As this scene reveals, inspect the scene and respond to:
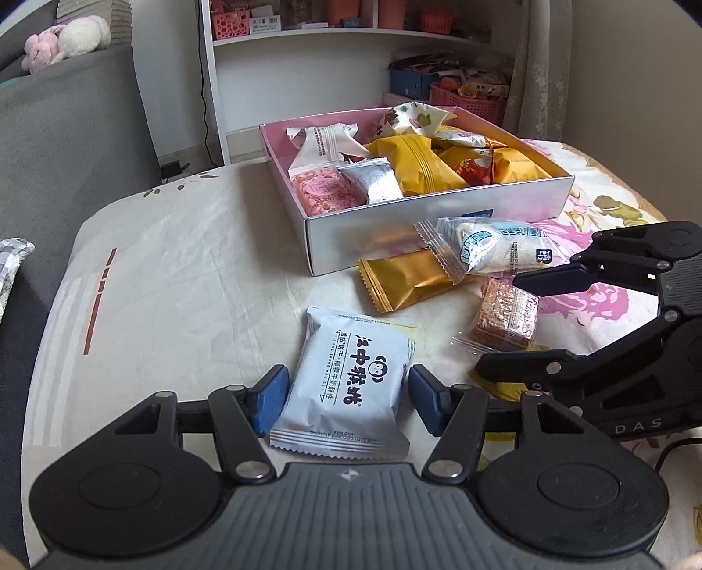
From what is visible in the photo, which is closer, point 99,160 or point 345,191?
point 345,191

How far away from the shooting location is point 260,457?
0.211 feet

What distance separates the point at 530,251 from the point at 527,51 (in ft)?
2.790

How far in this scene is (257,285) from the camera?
20.4 cm

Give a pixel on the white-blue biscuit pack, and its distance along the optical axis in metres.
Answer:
(351,386), 0.145 metres

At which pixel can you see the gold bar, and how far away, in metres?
(408, 281), 0.190 metres

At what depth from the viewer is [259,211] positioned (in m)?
0.258

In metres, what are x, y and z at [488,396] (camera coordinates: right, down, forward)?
(0.045, 0.031, 0.094)

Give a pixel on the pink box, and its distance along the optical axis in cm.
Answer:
(366, 232), 19.8 cm

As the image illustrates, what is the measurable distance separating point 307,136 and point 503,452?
0.278 m

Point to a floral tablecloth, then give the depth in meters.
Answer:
(184,272), 0.211 meters

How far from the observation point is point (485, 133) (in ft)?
1.055

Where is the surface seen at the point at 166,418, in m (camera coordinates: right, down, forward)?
(-0.050, 0.033, 0.075)

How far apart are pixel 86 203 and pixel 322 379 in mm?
530

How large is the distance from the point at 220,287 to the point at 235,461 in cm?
15.8

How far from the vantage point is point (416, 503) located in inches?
1.99

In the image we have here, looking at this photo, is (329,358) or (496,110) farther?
(496,110)

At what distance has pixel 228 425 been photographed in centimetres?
7.6

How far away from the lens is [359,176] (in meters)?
0.210

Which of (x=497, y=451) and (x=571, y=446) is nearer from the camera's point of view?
(x=571, y=446)

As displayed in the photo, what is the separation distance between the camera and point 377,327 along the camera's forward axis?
0.170 m
